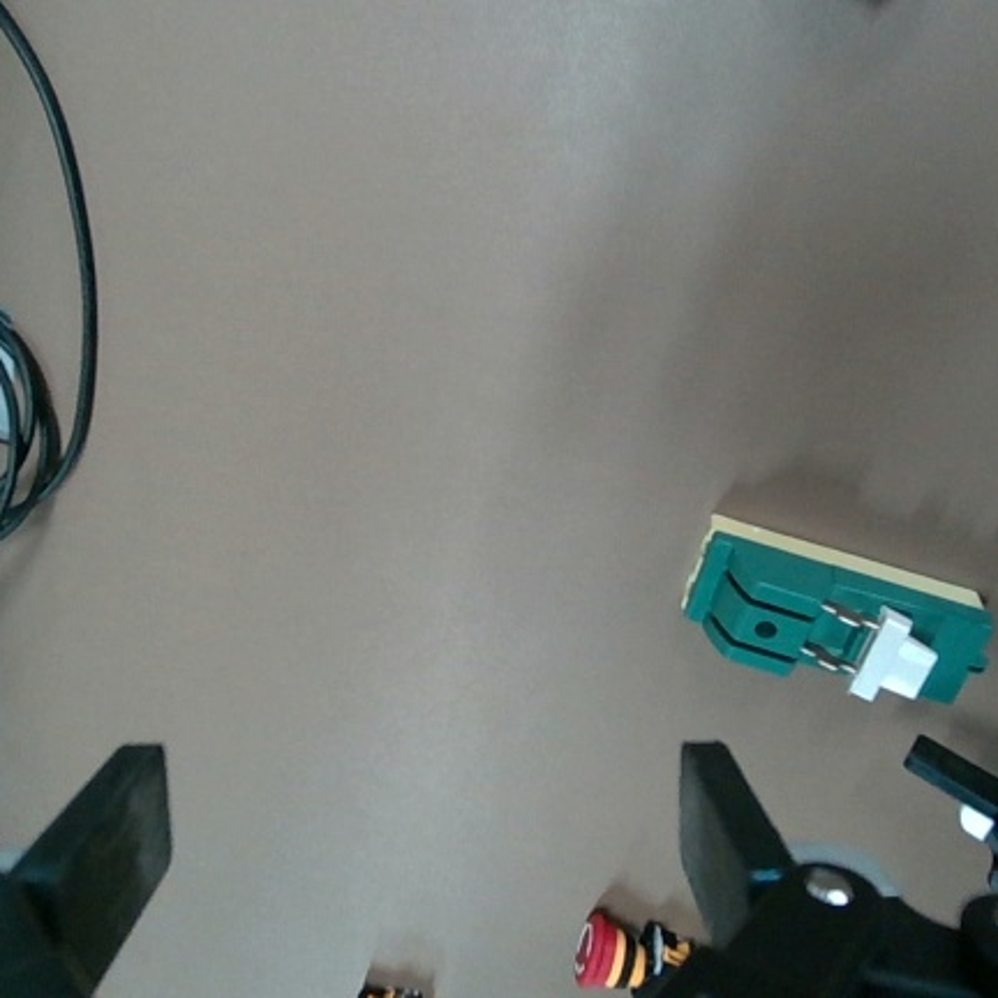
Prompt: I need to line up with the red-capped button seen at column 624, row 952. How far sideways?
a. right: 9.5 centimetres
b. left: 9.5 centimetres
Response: a

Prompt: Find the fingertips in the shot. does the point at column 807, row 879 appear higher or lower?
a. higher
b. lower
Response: b

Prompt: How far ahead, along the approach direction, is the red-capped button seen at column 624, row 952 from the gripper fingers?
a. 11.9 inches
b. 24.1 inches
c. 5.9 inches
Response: a

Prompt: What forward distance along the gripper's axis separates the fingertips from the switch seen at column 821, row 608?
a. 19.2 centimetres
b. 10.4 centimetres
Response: a

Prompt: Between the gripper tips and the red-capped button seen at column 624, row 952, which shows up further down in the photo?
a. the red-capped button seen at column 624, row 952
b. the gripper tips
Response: a

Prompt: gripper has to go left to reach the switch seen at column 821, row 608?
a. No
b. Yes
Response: a

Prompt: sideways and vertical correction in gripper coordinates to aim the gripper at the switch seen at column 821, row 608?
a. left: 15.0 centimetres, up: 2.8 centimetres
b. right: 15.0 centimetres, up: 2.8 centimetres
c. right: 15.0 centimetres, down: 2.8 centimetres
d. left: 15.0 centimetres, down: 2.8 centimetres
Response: c

